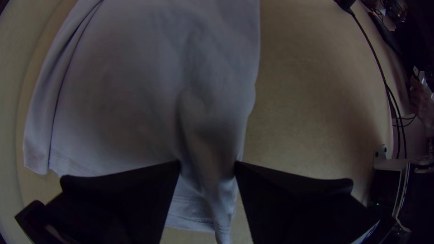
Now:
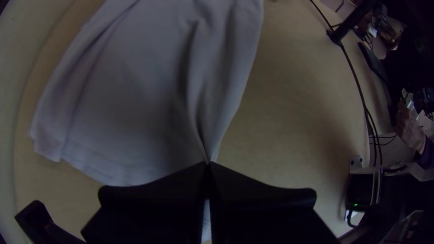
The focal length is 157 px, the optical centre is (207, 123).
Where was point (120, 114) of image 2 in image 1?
[92, 118]
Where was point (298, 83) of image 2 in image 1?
[310, 56]
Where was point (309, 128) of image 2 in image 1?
[329, 114]
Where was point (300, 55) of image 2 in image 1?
[308, 23]
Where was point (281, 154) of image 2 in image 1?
[294, 152]
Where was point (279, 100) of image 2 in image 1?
[287, 78]
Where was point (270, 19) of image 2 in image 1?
out of view
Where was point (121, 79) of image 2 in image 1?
[92, 76]
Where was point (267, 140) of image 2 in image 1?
[274, 135]
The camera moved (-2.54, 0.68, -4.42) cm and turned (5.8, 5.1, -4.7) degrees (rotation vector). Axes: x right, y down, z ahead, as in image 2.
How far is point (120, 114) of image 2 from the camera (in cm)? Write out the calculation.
Match in image 1: (92, 118)
Lens distortion: too large to triangulate
Depth by eye ≈ 16.0 cm
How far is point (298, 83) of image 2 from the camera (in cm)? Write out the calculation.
Match in image 1: (310, 56)
Lens distortion: too large to triangulate
Depth by eye ≈ 19.5 cm
